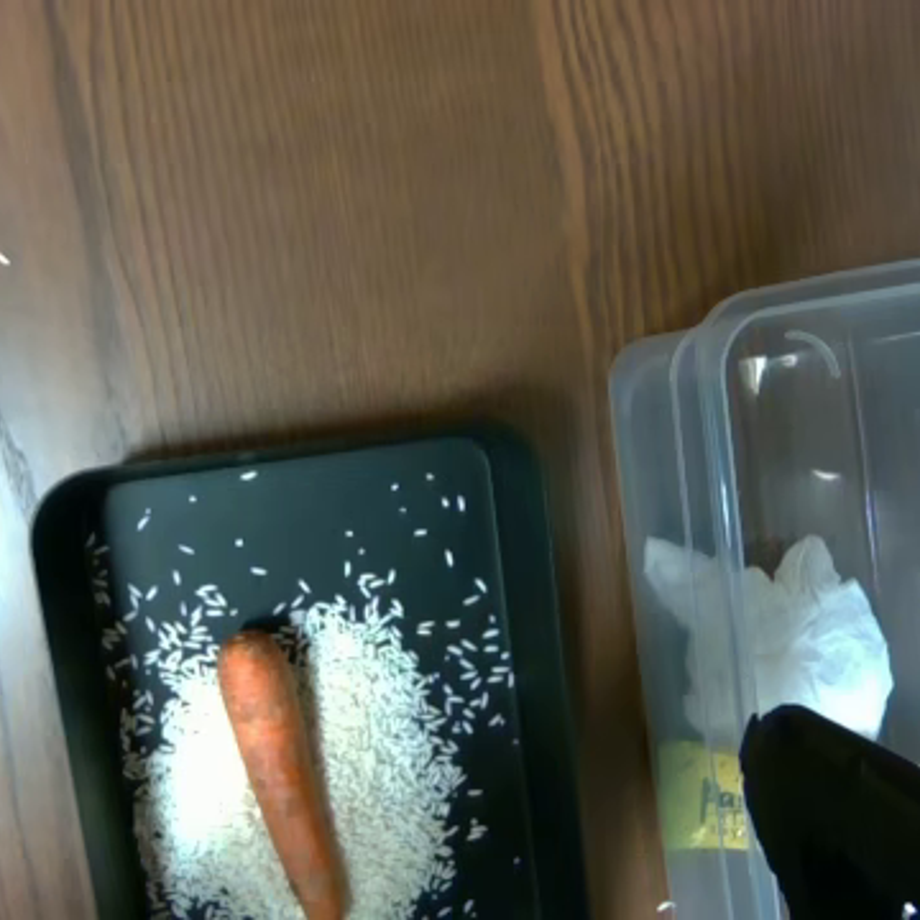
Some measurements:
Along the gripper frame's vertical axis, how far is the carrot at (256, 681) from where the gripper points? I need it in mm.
Move 143 mm down.
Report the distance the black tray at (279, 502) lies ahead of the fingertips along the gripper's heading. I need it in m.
0.225 m.
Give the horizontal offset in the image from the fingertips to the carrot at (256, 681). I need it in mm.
37 mm left, more or less.
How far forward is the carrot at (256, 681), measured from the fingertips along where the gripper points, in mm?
Close to 178 mm.
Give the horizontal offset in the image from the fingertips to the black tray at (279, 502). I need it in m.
Maybe 0.030 m left.
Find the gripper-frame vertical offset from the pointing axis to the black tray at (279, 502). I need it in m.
Move the gripper 0.091 m down.
